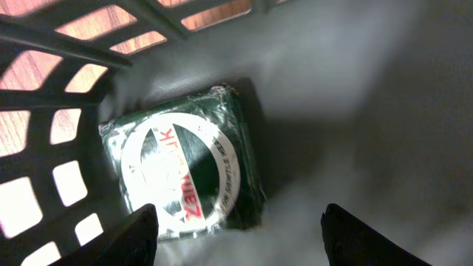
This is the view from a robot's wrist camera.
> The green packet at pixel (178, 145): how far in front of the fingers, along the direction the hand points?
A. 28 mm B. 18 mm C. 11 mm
A
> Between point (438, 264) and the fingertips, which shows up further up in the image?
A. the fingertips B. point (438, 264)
A
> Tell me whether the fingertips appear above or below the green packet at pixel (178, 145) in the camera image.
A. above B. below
B
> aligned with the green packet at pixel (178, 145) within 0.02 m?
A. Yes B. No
B
